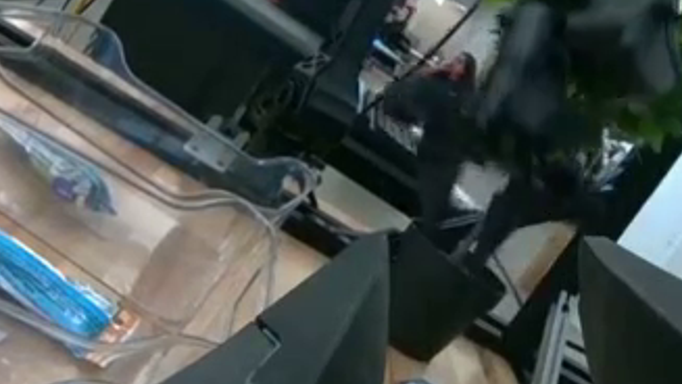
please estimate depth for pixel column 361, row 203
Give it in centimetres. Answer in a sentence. From the lens, pixel column 361, row 203 is about 71.2 cm away.
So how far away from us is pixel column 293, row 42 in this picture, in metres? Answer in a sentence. The range from the camera to pixel column 293, row 42 is 0.687 m.
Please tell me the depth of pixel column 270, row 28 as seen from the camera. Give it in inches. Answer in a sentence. The camera sees pixel column 270, row 28 at a depth of 27.1 in.
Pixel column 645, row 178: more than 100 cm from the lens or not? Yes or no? No.
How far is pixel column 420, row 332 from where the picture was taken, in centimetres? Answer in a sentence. Pixel column 420, row 332 is at a depth of 51.4 cm.
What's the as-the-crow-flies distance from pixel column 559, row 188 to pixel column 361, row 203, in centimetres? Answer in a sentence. As the crow flies, pixel column 559, row 188 to pixel column 361, row 203 is 26.6 cm.
